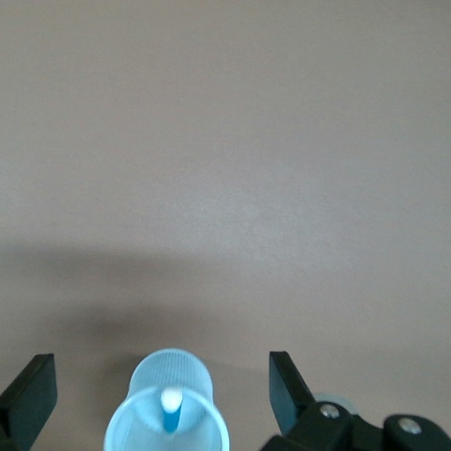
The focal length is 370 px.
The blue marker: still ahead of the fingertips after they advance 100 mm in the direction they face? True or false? false
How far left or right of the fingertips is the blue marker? right 2 mm
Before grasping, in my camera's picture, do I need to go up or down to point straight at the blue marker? down
